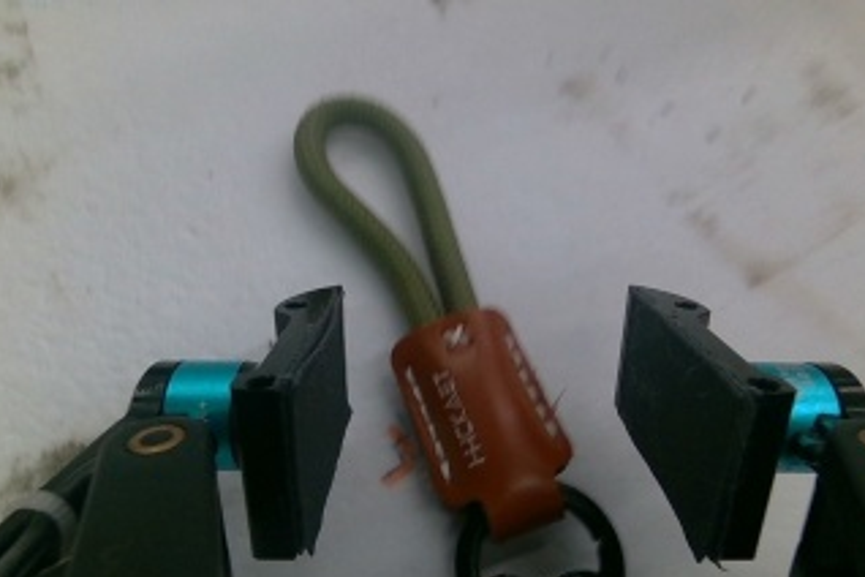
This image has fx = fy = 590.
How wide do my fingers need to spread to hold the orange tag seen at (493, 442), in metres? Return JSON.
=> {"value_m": 0.023}
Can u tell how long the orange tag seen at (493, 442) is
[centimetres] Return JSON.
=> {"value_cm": 4.0}
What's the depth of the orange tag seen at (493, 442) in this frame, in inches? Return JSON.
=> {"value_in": 4.0}
